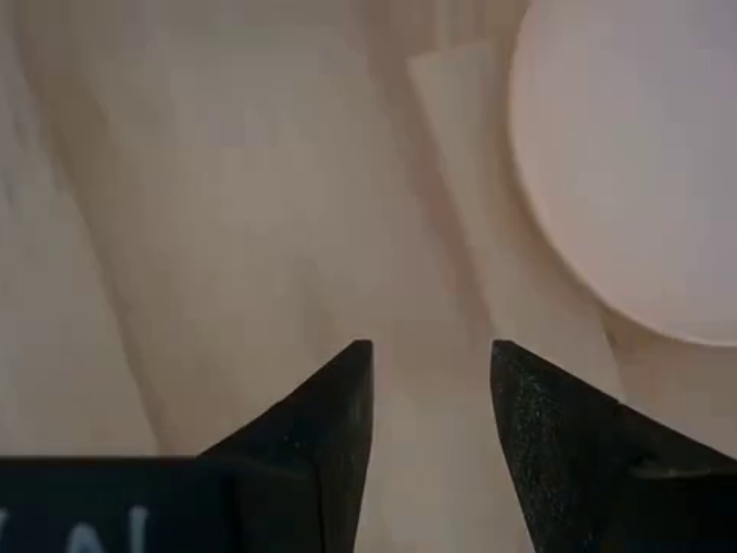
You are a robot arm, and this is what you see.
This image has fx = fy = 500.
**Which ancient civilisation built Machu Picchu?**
The Inca.

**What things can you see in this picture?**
A pale round plate-like object, a light wood-look surface and two dark gripper fingers.

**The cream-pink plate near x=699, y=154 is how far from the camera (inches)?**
Approximately 8.2 inches.

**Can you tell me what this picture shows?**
A dark two-fingered gripper is held open over a pale wood-look surface, with a round, pale, plate-like object partly in view at the upper right.

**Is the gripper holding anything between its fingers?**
No, it's empty.

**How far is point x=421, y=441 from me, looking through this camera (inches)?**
Approximately 7.6 inches.

